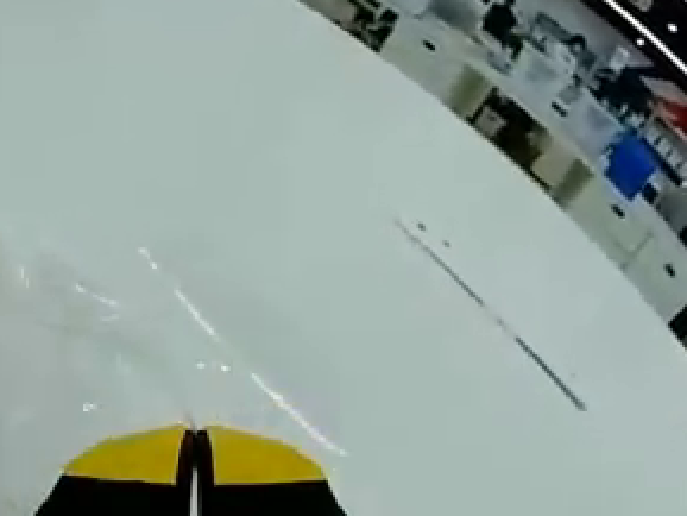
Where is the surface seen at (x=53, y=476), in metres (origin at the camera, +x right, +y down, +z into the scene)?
(-0.113, 0.099, 0.173)

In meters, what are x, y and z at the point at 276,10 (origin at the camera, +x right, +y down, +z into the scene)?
(-0.116, -0.503, 0.934)

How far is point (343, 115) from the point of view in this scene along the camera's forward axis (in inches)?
26.24

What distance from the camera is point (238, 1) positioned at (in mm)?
854

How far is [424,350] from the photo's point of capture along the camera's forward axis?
1.291 feet

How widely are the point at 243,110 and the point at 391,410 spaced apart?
34.5 centimetres

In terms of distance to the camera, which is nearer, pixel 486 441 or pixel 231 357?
pixel 231 357

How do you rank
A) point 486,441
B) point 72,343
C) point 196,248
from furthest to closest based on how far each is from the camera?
point 486,441, point 196,248, point 72,343

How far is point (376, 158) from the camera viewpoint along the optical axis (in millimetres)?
620

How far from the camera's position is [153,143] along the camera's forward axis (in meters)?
0.375

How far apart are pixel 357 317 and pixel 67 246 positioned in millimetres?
210

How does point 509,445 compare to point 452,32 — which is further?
point 452,32

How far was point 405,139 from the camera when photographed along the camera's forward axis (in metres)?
0.743

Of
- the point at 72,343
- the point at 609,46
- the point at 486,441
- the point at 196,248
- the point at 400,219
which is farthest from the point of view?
the point at 609,46

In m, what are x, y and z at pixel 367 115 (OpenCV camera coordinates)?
(0.040, -0.206, 0.722)

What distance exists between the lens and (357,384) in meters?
0.325

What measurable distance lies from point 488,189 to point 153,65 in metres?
0.566

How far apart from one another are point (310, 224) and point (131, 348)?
213 millimetres

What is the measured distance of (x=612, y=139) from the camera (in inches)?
88.78

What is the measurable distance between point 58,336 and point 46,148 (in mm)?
158

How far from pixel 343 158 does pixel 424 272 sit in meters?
0.169

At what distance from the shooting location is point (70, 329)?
0.739 feet

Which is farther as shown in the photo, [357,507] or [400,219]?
[400,219]
